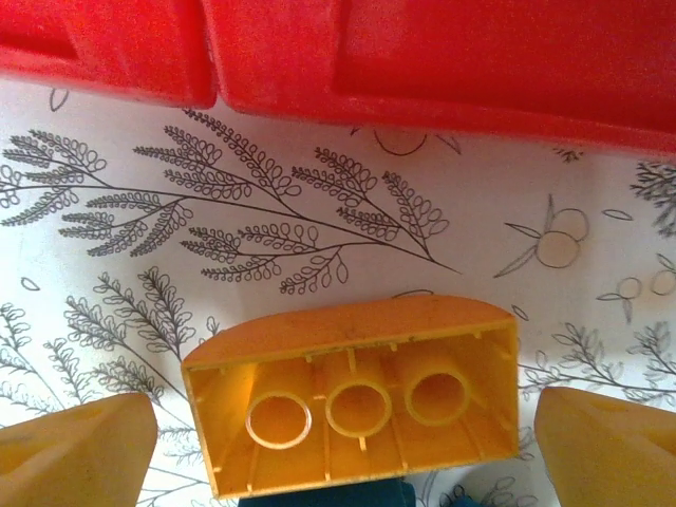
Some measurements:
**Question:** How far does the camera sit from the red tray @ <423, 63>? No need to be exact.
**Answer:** About 5 cm

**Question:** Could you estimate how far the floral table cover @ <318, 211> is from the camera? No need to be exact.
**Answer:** About 9 cm

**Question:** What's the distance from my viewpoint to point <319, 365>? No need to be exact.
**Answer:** About 9 cm

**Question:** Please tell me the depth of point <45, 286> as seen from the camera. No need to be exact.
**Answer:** About 9 cm

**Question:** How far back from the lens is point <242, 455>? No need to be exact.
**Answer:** About 9 cm

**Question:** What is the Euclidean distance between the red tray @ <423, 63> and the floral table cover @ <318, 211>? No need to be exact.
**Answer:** About 5 cm

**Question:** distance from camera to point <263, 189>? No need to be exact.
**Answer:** About 9 cm

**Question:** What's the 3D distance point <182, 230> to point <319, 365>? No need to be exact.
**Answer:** About 4 cm

